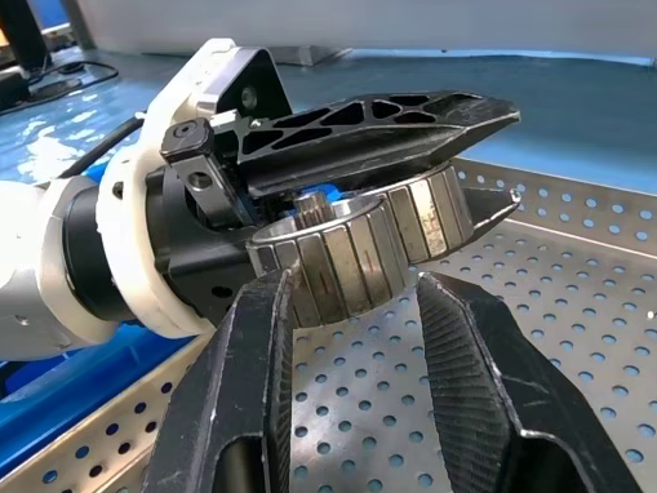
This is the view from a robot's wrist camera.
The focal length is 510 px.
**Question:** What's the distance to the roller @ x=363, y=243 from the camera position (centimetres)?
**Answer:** 10.8cm

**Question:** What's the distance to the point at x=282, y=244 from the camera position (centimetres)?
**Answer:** 10.9cm

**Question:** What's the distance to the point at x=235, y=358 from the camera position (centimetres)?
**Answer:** 6.8cm

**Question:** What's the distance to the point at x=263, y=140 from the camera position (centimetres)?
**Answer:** 13.3cm

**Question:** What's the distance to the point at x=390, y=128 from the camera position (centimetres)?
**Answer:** 11.5cm

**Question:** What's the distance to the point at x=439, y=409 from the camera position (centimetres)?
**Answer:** 8.8cm

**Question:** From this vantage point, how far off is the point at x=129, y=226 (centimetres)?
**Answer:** 13.2cm

